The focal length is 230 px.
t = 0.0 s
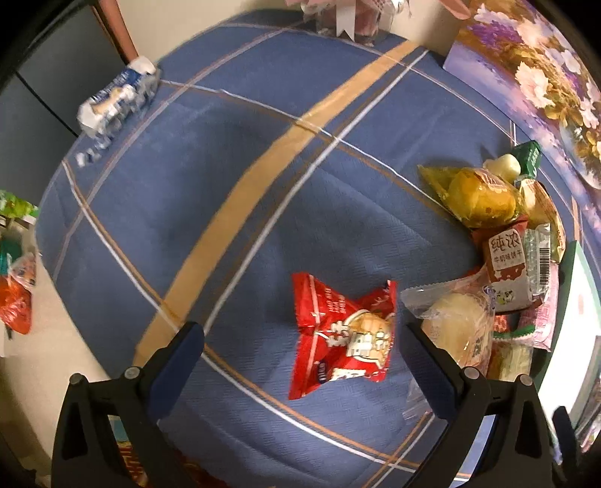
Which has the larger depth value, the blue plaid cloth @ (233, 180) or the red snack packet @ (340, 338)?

blue plaid cloth

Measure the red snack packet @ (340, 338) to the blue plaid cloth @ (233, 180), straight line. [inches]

5.4

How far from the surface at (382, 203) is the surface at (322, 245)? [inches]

2.2

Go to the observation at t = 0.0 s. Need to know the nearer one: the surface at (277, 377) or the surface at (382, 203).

surface at (277, 377)

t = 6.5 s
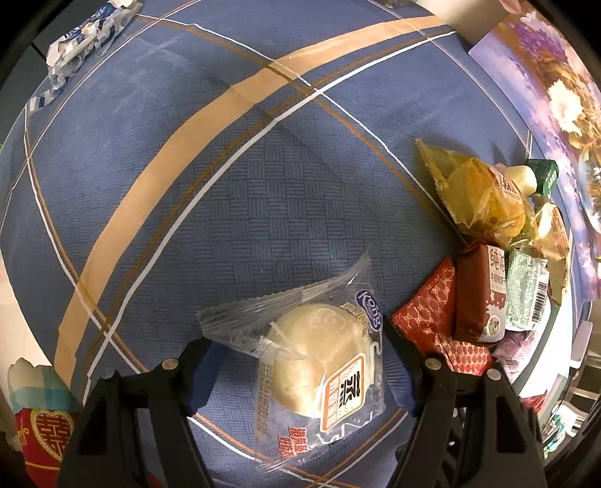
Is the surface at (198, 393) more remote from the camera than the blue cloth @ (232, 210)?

no

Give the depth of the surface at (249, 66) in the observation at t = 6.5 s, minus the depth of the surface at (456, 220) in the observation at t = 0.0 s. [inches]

-1.7

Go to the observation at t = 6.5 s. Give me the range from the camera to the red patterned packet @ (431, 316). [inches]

4.6

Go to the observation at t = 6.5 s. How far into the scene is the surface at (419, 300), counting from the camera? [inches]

4.6

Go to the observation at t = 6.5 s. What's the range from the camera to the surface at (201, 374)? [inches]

2.9

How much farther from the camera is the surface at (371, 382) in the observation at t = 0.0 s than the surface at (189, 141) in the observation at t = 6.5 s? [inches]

1.0

